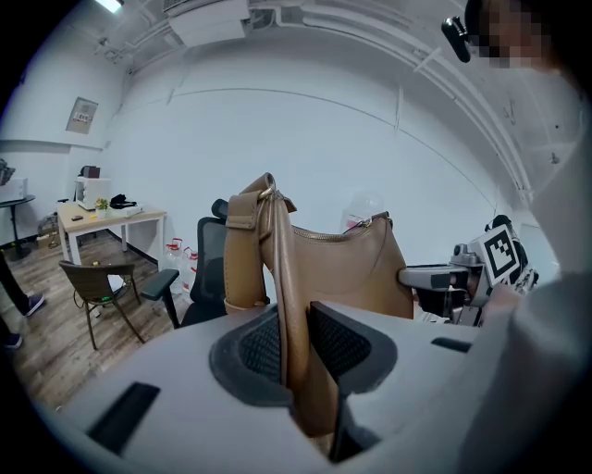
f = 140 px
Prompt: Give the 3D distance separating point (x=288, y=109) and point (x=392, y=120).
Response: The 3D distance between point (x=288, y=109) and point (x=392, y=120) comes to 39.4 inches.

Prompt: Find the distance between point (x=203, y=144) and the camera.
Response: From the viewpoint of this photo, point (x=203, y=144) is 41.1 inches away.

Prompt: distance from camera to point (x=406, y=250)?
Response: Looking through the camera, point (x=406, y=250) is about 47.7 inches away.

